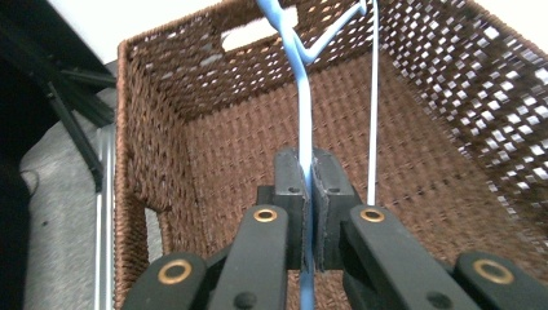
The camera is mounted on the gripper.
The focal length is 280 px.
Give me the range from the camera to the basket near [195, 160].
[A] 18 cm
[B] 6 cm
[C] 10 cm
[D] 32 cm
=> [D] 32 cm
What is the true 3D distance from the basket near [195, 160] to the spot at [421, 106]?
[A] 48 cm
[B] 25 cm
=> [B] 25 cm
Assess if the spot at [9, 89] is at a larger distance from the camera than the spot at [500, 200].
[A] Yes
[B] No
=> [A] Yes
